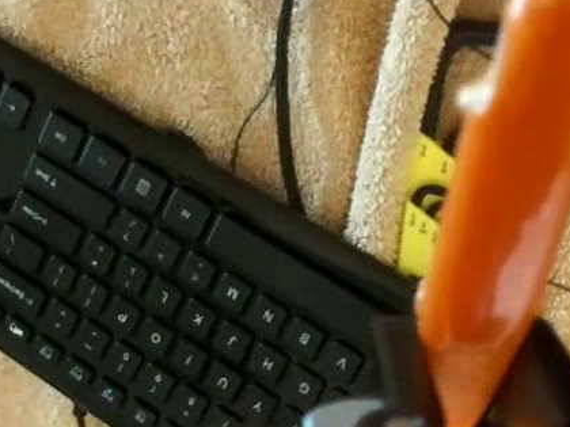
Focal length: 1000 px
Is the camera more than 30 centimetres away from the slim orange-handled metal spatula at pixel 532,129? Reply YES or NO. NO.
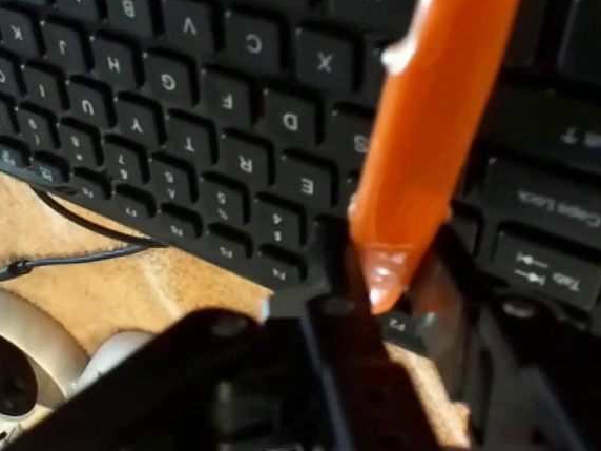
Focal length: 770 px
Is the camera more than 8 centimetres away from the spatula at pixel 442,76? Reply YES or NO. YES.
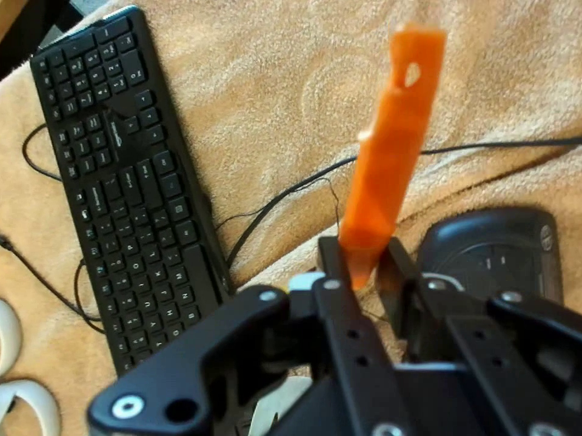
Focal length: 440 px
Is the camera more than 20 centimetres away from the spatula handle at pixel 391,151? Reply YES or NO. NO.
